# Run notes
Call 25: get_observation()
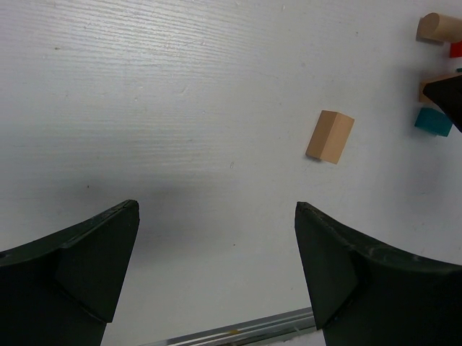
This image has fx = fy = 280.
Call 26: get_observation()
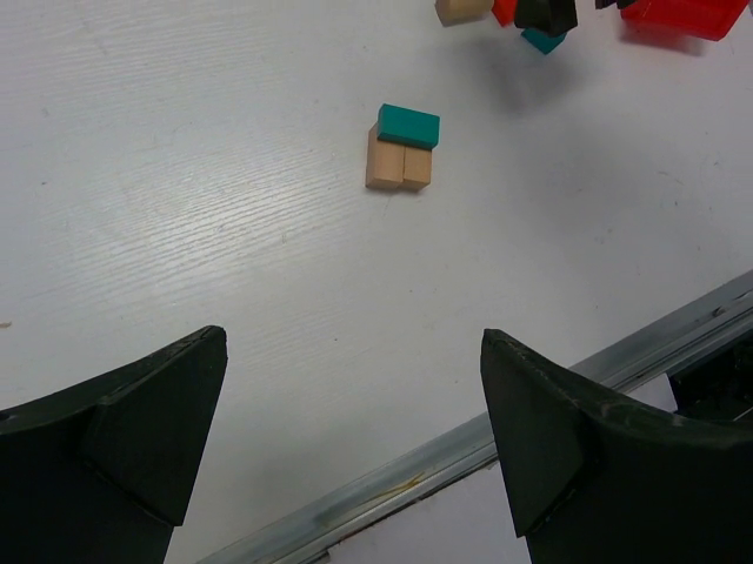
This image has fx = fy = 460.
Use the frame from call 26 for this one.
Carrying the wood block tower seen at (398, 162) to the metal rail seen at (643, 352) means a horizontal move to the right in the frame.
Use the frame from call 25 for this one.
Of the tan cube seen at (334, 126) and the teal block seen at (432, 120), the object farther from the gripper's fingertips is the teal block.
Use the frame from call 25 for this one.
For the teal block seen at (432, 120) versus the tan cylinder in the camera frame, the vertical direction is down.
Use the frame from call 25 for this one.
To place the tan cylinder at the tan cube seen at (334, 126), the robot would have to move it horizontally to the left in the image.
